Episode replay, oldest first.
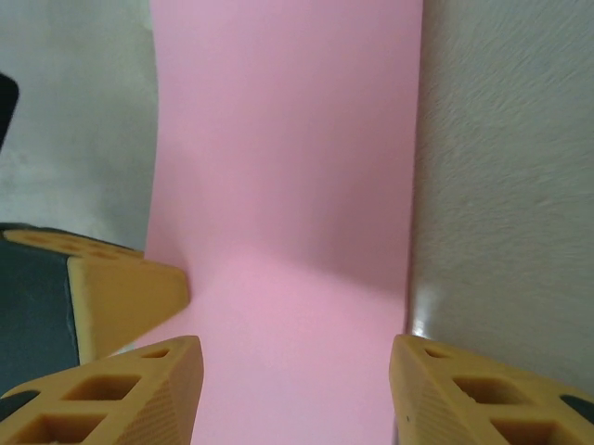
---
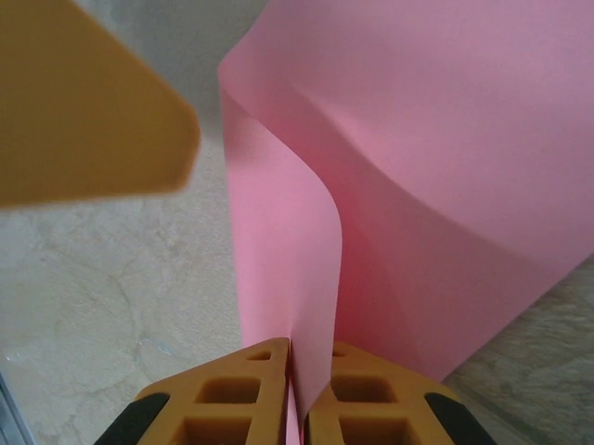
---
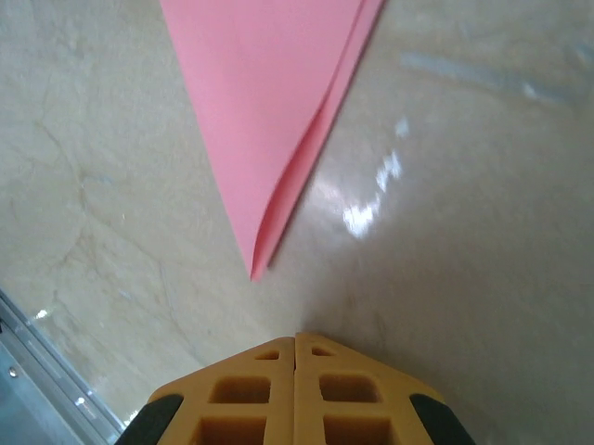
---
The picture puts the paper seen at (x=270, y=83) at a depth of 3 in.
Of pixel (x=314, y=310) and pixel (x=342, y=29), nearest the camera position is pixel (x=342, y=29).
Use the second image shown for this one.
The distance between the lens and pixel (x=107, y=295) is 6 in.
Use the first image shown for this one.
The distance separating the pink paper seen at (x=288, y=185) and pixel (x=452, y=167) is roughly 2 in.
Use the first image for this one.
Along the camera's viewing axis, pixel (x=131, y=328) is 5 in out.
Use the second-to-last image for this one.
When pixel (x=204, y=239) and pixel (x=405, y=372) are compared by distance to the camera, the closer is pixel (x=405, y=372).
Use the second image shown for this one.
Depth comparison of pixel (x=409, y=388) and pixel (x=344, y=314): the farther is pixel (x=344, y=314).
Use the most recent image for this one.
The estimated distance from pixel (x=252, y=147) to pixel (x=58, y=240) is 5 in.
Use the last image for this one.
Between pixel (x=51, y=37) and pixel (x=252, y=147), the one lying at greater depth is pixel (x=51, y=37).
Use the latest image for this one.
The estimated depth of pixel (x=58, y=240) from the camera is 7 in.
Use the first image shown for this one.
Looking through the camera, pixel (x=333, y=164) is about 4 in away.
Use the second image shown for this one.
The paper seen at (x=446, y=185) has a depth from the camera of 3 in.
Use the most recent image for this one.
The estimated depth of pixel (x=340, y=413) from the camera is 2 in.
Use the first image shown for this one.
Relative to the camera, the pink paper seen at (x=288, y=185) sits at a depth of 5 in.
